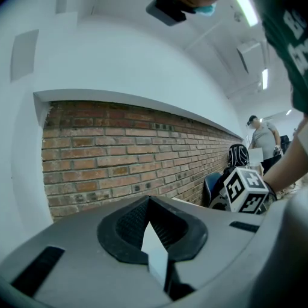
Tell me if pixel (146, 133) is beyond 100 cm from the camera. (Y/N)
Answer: N.
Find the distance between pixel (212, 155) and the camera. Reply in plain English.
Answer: The z-distance from the camera to pixel (212, 155) is 110.9 cm.
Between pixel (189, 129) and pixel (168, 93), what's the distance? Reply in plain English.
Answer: The estimated distance from pixel (168, 93) to pixel (189, 129) is 44.4 cm.
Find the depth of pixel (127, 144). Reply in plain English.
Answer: In this image, the depth of pixel (127, 144) is roughly 53.5 cm.
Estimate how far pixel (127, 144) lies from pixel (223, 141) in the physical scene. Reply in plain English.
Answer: The segment joining pixel (223, 141) and pixel (127, 144) has a length of 176.5 cm.
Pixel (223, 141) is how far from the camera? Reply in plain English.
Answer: The photo places pixel (223, 141) at a depth of 149.7 cm.
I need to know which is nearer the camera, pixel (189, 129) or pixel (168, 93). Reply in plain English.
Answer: Between pixel (168, 93) and pixel (189, 129), the nearer to the camera turns out to be pixel (168, 93).
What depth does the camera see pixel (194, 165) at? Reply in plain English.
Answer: Looking through the camera, pixel (194, 165) is about 86.0 cm away.
